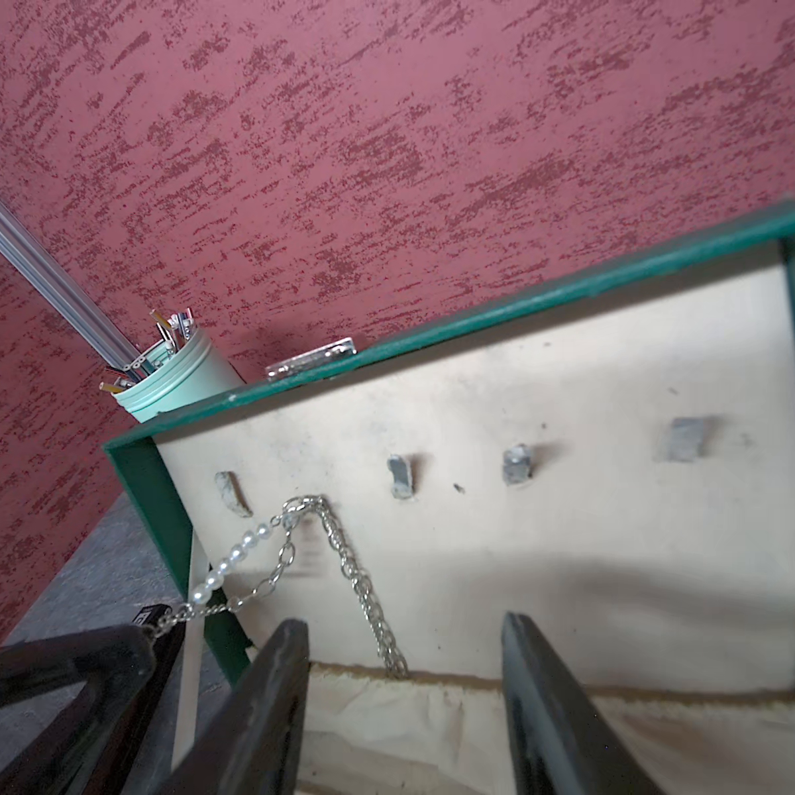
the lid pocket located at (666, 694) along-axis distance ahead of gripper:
2.1cm
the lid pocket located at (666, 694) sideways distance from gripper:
8.2cm right
